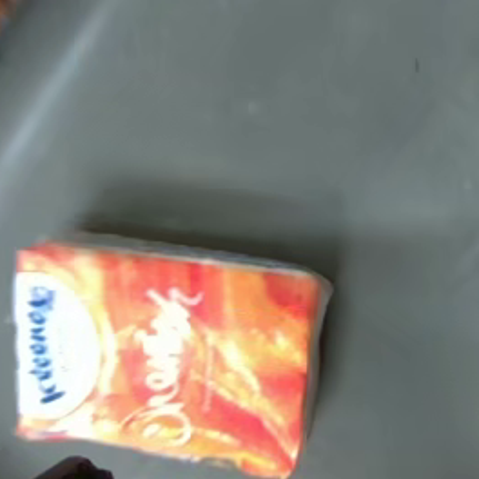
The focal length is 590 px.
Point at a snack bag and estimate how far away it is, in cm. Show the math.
Pixel: (167, 331)
Edges: (17, 329), (312, 376)
Apparent span = √((312 − 17)² + (376 − 329)²) = 299 px
True span ≈ 7.4 cm
Depth = focal length × true span / apparent span = 590 × 7.4 / 299 = 14.6 cm
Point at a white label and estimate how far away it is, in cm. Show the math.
Pixel: (58, 345)
Edges: (54, 278), (61, 418)
Apparent span = √((61 − 54)² + (418 − 278)²) = 140 px
True span ≈ 3.5 cm
Depth = focal length × true span / apparent span = 590 × 3.5 / 140 = 14.8 cm
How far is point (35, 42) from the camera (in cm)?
15.7
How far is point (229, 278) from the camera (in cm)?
13.9
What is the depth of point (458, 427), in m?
0.161
